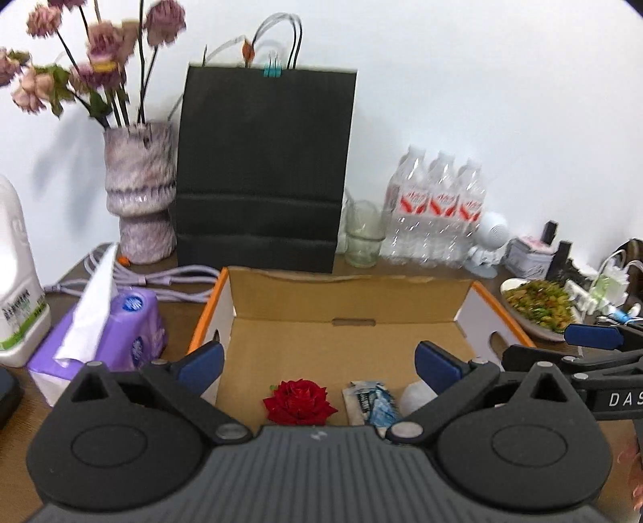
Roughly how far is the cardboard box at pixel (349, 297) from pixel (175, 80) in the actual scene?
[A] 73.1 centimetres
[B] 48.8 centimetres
B
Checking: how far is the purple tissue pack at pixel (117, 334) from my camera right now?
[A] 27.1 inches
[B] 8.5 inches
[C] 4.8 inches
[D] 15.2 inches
B
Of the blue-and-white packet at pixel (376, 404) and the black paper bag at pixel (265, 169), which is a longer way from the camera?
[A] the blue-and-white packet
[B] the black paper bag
B
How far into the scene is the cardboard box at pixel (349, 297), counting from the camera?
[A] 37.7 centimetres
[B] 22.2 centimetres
A
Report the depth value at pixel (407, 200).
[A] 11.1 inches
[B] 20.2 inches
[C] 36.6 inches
B
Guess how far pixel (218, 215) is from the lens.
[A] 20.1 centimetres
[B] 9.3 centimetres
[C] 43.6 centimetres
C
